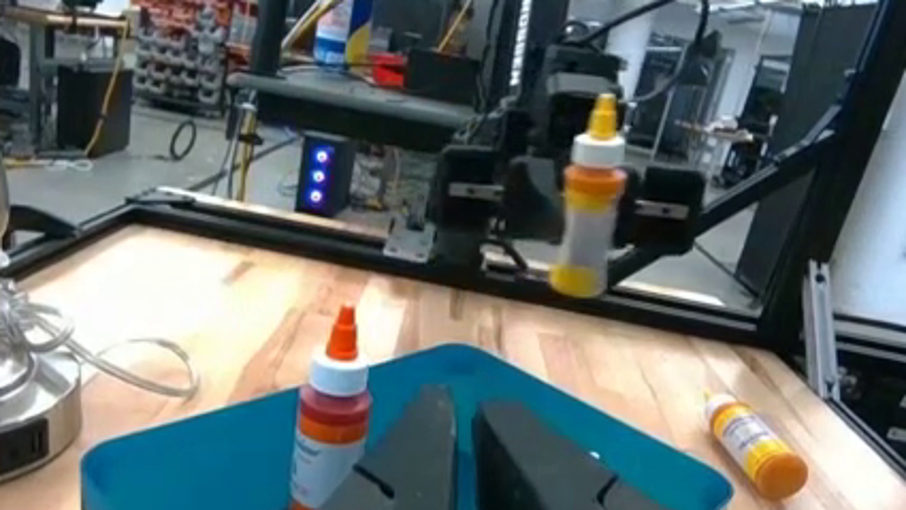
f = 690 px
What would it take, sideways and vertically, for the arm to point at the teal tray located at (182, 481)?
left by 12.1 centimetres and down by 14.2 centimetres

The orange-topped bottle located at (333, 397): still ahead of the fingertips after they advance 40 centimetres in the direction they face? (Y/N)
N

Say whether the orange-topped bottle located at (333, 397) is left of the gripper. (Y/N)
Y

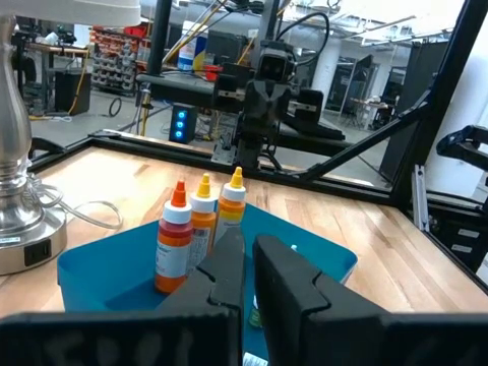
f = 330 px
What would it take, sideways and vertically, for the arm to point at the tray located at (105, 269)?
left by 12.6 centimetres and down by 13.2 centimetres

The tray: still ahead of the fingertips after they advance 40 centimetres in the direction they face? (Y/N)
N

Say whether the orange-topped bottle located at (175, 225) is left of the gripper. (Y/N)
Y

